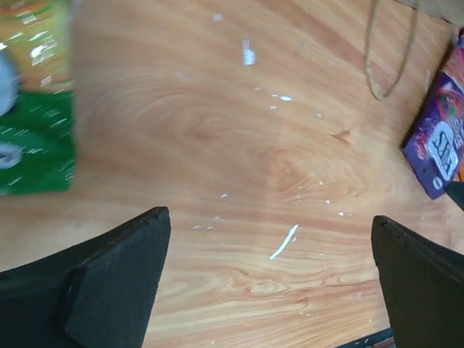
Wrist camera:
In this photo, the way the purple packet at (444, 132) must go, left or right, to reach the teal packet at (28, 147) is left.
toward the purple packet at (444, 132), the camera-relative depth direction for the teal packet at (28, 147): farther
